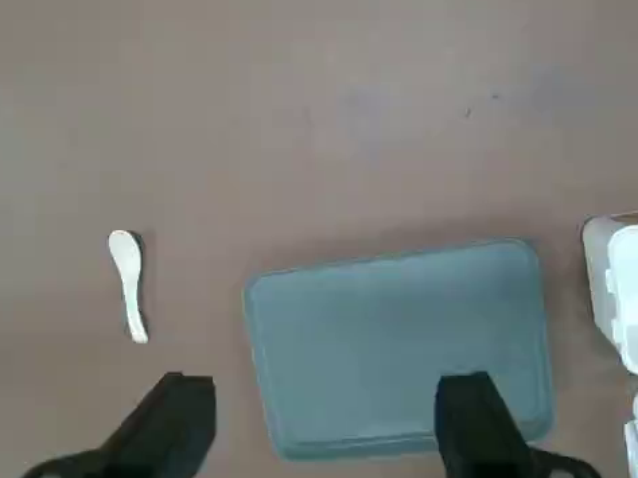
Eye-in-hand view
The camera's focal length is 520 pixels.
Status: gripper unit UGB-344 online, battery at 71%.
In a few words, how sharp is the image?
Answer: Slightly soft and blurry
If you measured straight from the point at (x=37, y=248) to the grey tray near (x=399, y=349) with a ruler, what would you get? Tell me briefly.
Answer: Straight line: 18.7 inches.
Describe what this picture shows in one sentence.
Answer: A white spoon and an empty blue-grey tray lie on a brownish surface, with white containers partly visible at the right edge and two dark gripper fingers at the bottom.
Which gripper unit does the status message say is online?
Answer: The gripper unit online is UGB-344.
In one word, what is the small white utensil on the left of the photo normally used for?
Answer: Eating
